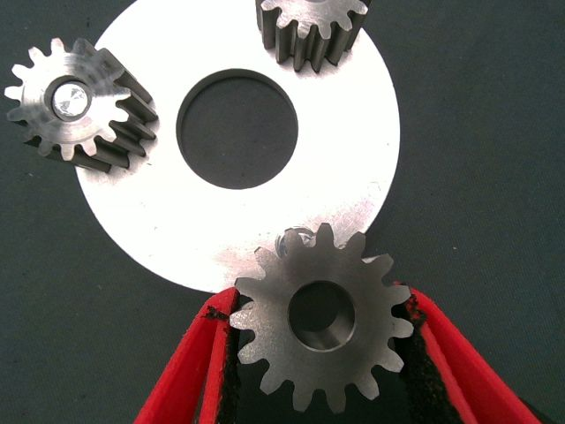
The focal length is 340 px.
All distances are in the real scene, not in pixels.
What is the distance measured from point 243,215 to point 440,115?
0.330 ft

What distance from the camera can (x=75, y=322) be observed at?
146 millimetres

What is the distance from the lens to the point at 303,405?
73 millimetres

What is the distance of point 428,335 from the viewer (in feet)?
0.247

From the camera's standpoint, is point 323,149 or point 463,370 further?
point 323,149

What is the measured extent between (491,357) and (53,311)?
196 millimetres

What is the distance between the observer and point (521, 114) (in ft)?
0.514

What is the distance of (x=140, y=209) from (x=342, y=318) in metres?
0.099

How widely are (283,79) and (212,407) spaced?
0.124 m

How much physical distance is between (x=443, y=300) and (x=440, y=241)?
2.7 cm

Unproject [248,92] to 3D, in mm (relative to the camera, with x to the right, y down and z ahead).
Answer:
(-18, -51, 151)

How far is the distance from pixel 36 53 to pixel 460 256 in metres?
0.185

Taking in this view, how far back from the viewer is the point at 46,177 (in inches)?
5.81

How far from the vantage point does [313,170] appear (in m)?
0.145

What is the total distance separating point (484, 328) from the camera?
0.502 feet

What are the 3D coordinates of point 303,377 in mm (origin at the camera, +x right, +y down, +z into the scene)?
(3, 37, 74)

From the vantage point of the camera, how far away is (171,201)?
0.142 metres

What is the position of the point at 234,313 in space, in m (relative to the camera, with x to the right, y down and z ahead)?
(-0.012, 0.024, 0.076)

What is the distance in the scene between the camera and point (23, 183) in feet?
0.484

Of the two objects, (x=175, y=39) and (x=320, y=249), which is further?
(x=175, y=39)
